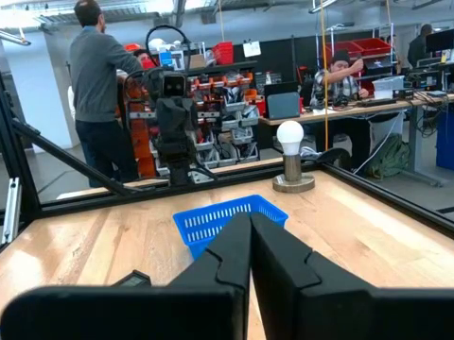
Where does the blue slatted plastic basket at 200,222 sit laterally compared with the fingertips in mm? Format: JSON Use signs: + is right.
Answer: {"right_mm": -43}
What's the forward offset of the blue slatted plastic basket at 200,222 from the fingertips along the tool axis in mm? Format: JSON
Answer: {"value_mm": 366}
